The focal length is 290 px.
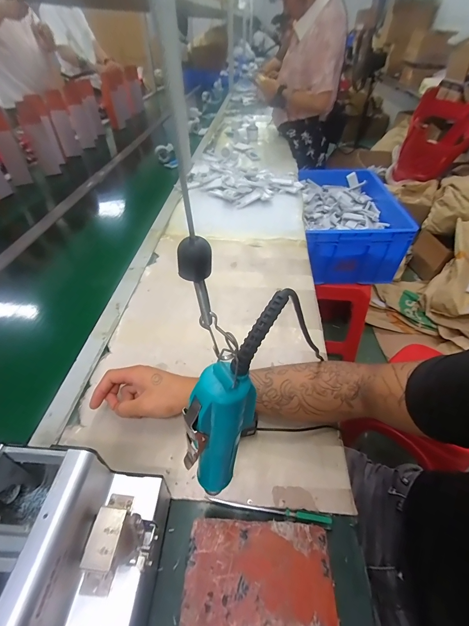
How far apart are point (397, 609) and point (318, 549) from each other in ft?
0.634

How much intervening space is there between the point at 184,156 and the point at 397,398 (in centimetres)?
104.0

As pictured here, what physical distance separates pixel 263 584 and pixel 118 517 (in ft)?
0.504

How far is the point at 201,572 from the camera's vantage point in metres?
0.283

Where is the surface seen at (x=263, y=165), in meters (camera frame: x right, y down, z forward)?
(0.116, -0.583, 1.142)

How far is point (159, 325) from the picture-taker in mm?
564

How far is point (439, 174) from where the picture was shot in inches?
75.19

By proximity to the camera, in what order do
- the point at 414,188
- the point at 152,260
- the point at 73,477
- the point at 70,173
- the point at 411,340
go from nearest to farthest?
the point at 73,477 → the point at 152,260 → the point at 70,173 → the point at 411,340 → the point at 414,188

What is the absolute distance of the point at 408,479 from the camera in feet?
1.574

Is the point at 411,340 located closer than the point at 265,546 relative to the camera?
No

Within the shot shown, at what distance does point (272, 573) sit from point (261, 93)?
63.24 inches

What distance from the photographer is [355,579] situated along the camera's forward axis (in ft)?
1.020

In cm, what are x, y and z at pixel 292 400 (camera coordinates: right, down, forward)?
(7.9, 12.0, 39.4)

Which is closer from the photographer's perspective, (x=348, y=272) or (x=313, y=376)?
(x=313, y=376)

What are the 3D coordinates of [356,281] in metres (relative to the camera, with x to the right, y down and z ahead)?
(0.440, -0.115, 1.041)

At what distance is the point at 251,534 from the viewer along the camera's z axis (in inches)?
11.97

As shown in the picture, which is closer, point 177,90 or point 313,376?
point 313,376

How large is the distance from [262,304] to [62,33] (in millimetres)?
2488

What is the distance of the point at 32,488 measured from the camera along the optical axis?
1.004 feet

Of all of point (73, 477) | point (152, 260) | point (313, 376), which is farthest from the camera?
point (152, 260)

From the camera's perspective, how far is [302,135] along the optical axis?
1.298 metres

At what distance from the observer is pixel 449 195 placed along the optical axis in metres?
1.564

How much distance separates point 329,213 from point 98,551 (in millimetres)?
1207
